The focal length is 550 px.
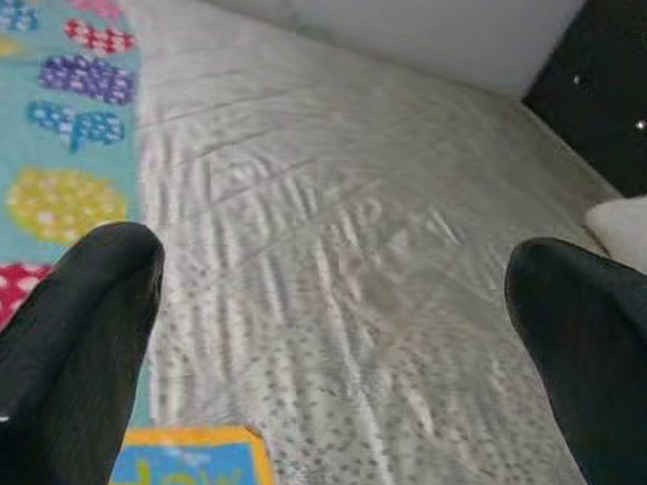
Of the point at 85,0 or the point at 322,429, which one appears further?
the point at 85,0

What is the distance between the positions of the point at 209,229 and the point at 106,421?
59.5 centimetres

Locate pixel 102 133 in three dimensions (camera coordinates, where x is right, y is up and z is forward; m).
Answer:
(-0.302, 0.149, 0.726)

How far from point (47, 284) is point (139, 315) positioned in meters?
0.018

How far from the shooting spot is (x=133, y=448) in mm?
421

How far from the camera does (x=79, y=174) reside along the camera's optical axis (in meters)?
0.641

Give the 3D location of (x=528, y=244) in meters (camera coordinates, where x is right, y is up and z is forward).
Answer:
(0.037, 0.000, 0.100)

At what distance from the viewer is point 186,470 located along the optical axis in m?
0.424

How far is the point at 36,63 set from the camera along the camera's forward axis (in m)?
0.790

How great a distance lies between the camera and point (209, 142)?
823mm

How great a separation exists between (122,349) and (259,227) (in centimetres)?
62.8

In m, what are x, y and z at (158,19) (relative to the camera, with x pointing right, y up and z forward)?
(-0.352, 0.477, 1.133)

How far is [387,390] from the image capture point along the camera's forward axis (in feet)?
1.900

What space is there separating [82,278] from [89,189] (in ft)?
1.993

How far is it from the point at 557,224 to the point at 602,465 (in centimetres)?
115.0

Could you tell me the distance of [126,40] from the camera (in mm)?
983

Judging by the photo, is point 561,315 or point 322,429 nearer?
point 561,315

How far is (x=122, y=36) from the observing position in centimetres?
98.4

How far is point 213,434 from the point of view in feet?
1.501

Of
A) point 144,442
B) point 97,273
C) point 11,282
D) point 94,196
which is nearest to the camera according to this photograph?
point 97,273

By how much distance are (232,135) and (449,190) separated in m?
0.426

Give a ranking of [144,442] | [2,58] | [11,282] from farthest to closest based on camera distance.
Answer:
[2,58]
[11,282]
[144,442]
